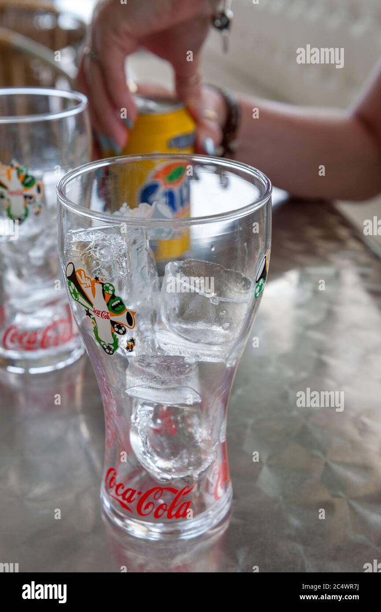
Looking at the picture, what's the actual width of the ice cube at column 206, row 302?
about 0.039 meters
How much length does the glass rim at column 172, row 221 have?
about 0.100 meters
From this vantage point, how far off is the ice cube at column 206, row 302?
about 0.461 meters
